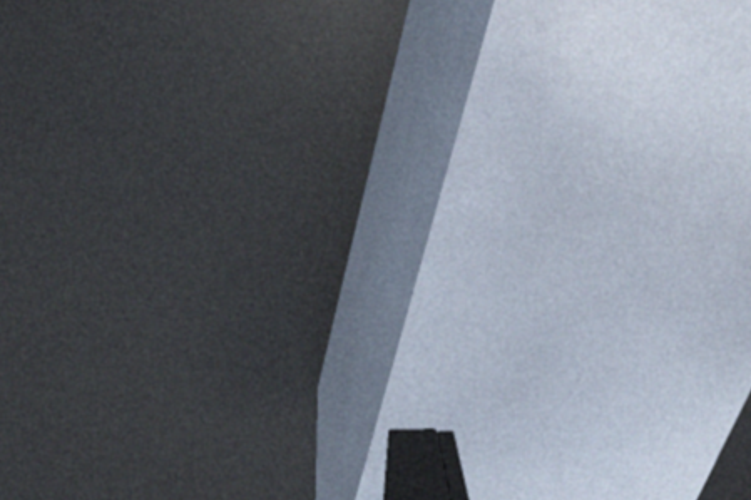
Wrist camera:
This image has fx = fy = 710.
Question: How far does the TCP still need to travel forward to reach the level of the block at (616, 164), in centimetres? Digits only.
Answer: 2.0

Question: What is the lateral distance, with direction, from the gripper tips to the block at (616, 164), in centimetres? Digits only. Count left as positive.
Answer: +1.1

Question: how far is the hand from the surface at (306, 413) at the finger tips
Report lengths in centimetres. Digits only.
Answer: 13.2

